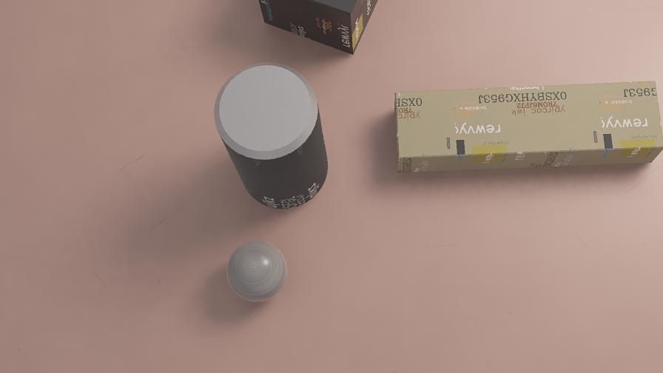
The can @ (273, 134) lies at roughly 0.570 meters from the camera.
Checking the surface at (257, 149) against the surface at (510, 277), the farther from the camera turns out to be the surface at (510, 277).
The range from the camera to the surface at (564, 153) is 0.653 meters.
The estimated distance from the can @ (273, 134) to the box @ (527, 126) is 0.196 meters.
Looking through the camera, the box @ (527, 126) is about 0.655 meters away.
